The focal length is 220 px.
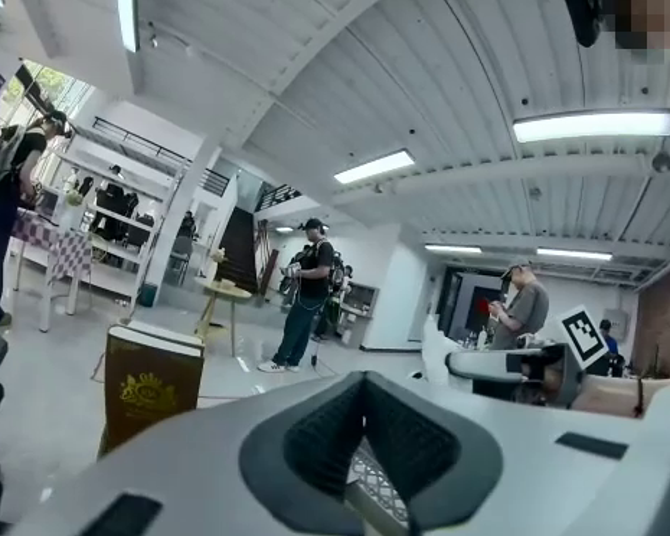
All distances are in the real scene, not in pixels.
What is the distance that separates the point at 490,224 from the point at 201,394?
175.56 inches

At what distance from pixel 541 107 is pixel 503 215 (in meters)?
2.041

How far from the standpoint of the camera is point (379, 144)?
240.6 centimetres

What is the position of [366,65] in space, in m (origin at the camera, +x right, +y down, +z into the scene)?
(0.220, -1.737, 1.442)

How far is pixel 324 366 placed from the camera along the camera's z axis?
2749 millimetres

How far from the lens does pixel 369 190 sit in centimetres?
345.0

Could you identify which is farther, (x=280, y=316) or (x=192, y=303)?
(x=280, y=316)

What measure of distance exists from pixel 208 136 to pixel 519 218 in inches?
196.00

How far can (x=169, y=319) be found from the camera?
96.89 inches

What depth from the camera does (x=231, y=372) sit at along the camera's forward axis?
1.865m

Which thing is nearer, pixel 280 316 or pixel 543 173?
pixel 543 173

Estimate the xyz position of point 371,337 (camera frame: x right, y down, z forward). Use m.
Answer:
(0.695, 1.392, 4.142)

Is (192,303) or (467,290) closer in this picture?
(192,303)

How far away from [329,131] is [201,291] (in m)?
3.082

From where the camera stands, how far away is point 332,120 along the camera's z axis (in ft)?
7.429

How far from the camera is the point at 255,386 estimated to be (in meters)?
1.774

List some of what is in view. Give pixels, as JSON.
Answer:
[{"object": "brown box", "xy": [146, 391]}]

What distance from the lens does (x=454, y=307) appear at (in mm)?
5105
